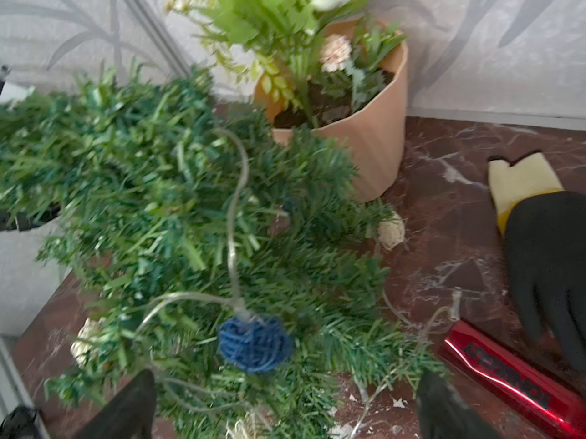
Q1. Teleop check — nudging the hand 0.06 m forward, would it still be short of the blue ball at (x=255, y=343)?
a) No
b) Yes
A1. a

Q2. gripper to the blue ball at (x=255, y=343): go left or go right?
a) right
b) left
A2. b

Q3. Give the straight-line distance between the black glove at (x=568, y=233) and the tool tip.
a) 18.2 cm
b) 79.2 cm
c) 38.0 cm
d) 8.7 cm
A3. c

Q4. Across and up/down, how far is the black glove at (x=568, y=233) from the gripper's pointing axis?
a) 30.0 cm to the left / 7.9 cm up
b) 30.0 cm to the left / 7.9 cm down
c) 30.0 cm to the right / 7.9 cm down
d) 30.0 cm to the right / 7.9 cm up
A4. c

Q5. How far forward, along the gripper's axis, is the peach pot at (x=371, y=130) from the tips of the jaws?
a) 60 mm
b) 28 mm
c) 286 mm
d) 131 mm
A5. c

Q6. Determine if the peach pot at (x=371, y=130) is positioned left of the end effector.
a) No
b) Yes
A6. a

